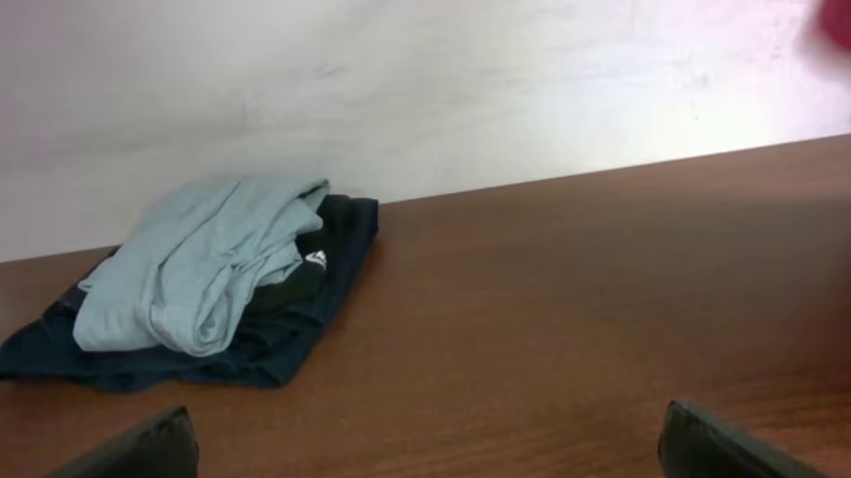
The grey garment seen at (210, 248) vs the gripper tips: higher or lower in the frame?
higher
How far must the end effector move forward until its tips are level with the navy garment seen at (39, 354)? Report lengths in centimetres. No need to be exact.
23
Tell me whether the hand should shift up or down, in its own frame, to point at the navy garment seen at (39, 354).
down
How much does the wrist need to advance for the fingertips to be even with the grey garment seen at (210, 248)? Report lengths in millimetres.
282
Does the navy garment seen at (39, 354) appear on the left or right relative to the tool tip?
left
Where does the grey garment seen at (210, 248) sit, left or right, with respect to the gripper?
left
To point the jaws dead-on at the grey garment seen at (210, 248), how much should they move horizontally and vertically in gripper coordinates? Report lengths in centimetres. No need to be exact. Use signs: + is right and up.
[-18, -9]
